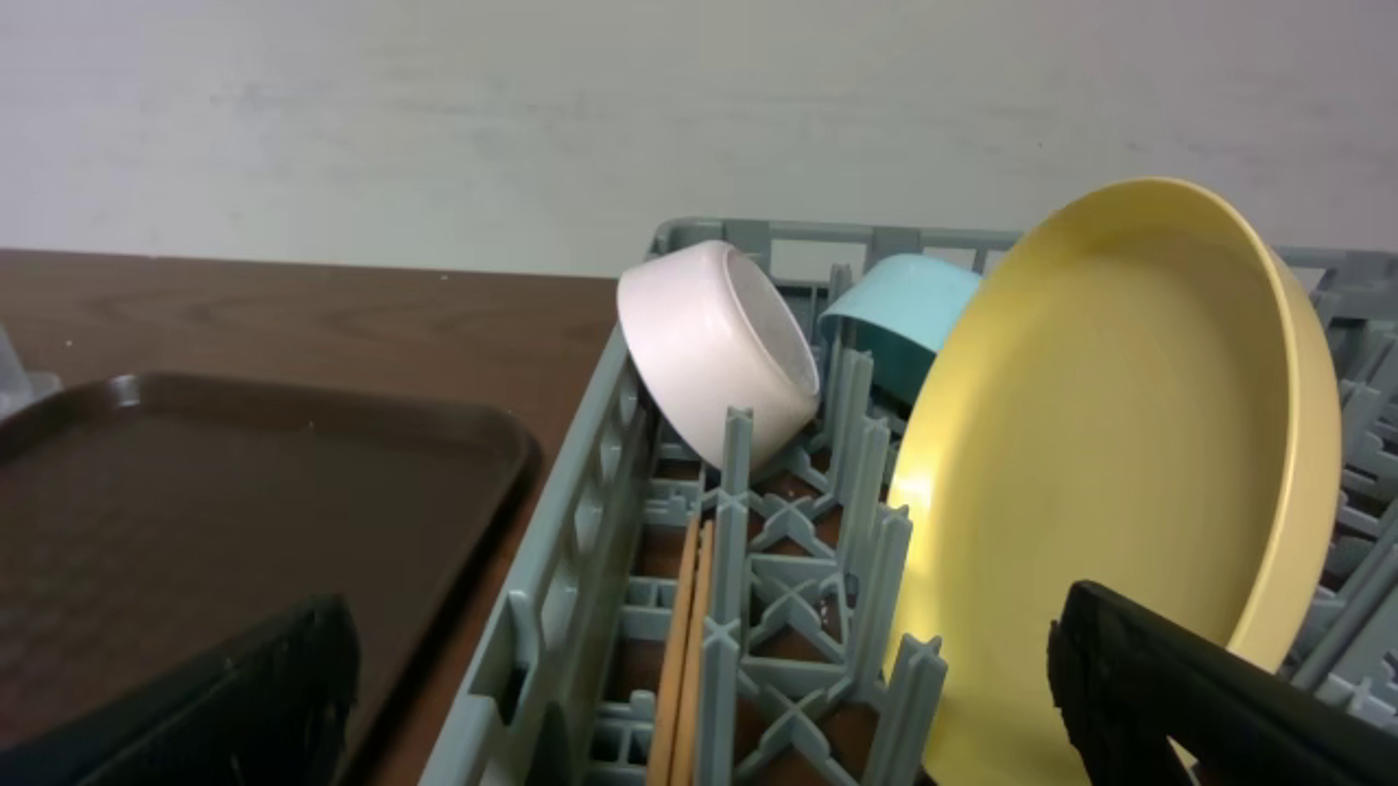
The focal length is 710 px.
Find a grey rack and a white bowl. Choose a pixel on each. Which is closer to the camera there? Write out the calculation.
Grey rack: at (536, 730), depth ≈ 19.6 cm
White bowl: at (715, 341), depth ≈ 29.9 cm
Depths: 19.6 < 29.9
Closer to the camera: grey rack
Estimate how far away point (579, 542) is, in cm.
24.7
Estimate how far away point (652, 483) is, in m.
0.360
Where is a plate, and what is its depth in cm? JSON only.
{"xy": [1119, 459], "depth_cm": 20.5}
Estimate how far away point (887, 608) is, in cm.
24.5
